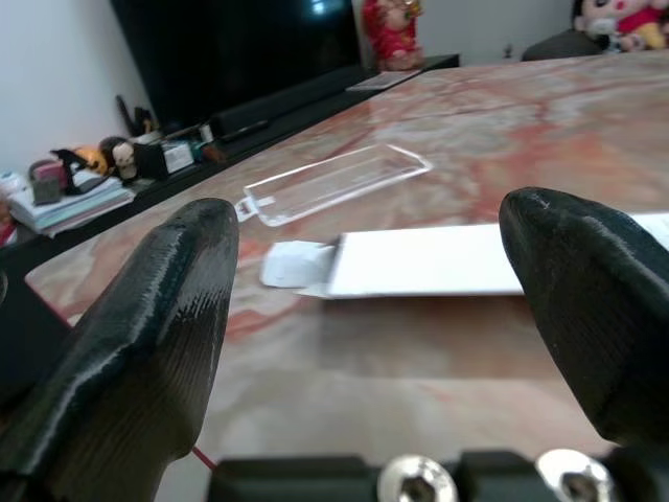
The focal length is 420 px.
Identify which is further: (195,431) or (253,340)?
(253,340)

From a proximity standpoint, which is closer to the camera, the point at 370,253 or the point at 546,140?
the point at 370,253

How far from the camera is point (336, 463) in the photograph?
0.05 m

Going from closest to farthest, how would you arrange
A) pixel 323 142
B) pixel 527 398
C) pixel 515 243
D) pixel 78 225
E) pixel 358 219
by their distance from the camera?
pixel 515 243, pixel 527 398, pixel 358 219, pixel 323 142, pixel 78 225

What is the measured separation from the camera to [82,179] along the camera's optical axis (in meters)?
1.08

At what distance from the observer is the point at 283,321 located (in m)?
0.27

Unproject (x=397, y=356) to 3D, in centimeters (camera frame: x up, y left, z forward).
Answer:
(-5.8, -3.5, 22.4)

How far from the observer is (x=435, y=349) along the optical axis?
22.2 cm

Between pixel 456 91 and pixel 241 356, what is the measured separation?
24.67 inches

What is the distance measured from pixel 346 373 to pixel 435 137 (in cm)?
37.8

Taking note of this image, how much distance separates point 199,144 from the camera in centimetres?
124.8

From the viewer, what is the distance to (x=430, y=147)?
1.598 ft

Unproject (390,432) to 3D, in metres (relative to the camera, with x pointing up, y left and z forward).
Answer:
(-0.083, -0.026, 0.187)

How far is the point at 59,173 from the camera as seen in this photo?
1.07 meters

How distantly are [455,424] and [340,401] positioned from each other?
0.06 meters

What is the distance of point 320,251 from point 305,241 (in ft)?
0.10

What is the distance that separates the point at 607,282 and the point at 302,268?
25.5cm

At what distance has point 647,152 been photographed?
36.8 centimetres

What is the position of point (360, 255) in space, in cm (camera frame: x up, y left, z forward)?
(-0.5, -1.7, 25.5)

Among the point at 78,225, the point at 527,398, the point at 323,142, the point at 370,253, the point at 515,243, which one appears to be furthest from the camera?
the point at 78,225

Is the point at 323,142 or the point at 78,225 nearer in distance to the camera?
the point at 323,142

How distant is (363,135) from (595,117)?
281mm

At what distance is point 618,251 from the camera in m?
0.06
